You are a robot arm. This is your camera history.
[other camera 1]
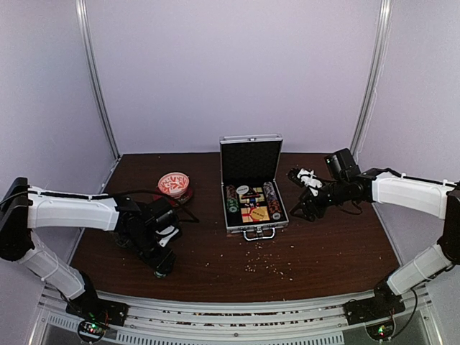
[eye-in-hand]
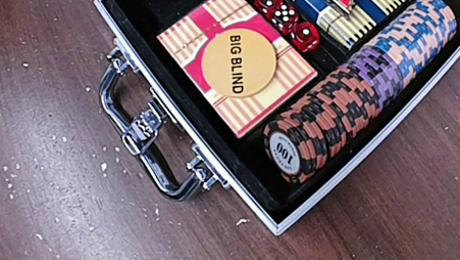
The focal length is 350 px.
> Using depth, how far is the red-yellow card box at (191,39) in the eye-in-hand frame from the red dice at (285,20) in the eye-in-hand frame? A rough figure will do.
The distance is about 3 in.
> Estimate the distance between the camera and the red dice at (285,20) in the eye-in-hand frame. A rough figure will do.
Depth: 9 in.
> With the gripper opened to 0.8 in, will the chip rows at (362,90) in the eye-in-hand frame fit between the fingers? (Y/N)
N
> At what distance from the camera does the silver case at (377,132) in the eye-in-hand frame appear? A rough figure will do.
Close to 8 in.
